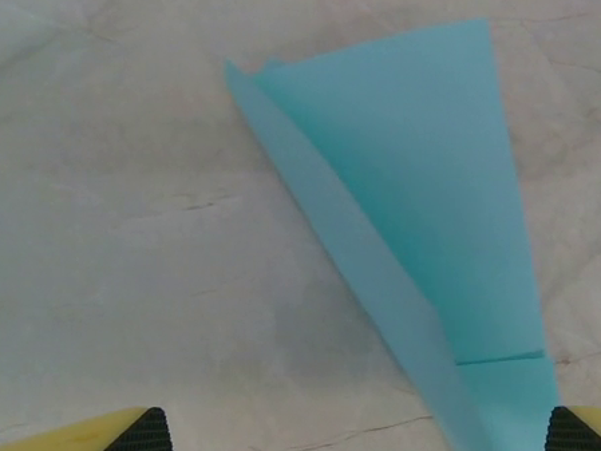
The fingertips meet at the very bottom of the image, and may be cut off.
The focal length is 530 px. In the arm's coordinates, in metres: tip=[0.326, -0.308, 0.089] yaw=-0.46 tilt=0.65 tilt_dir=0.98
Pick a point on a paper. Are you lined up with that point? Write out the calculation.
Paper: pixel (382, 133)
Going straight down, the gripper lands at: (333, 394)
Error right in the picture ≈ 0.016 m
Error up in the picture ≈ 0.084 m
Picture right, in the arm's axes = (cos(yaw), sin(yaw)) = (cos(-0.46), sin(-0.46)) = (0.896, -0.444)
Picture up, in the arm's axes = (-sin(yaw), cos(yaw)) = (0.444, 0.896)
Move = error right × picture right + error up × picture up = 0.016 × (0.896, -0.444) + 0.084 × (0.444, 0.896) = (0.052, 0.068) m
Goal = tip + move = (0.326, -0.308) + (0.052, 0.068) = (0.378, -0.240) m
Length of the move = √(0.052² + 0.068²) = 0.086 m
Lined up (within 0.02 m)? 0.086 ≥ 0.02, so no
